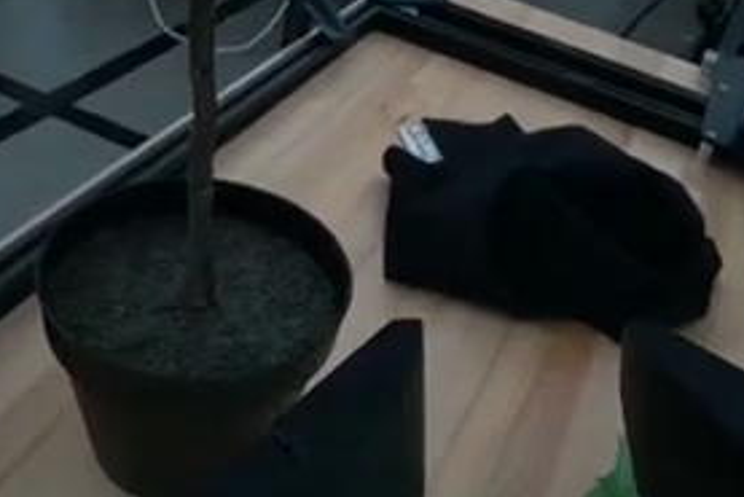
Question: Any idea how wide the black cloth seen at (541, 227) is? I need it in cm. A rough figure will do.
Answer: 12 centimeters.

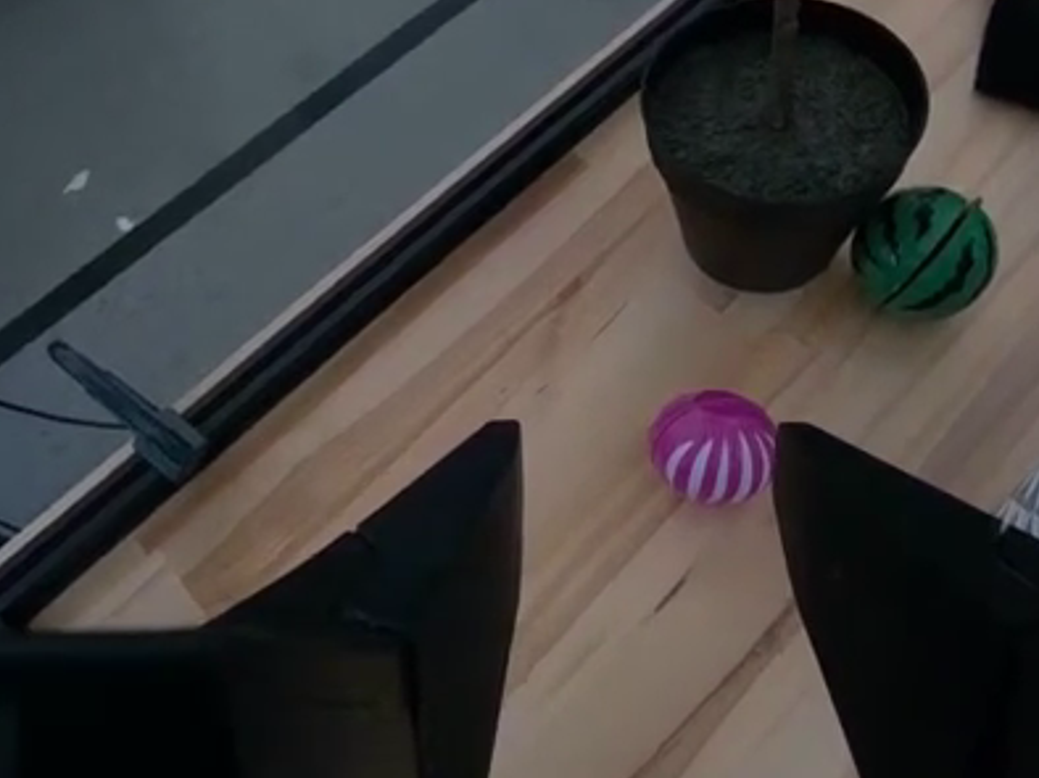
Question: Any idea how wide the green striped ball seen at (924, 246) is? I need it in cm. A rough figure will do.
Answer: 6 centimeters.

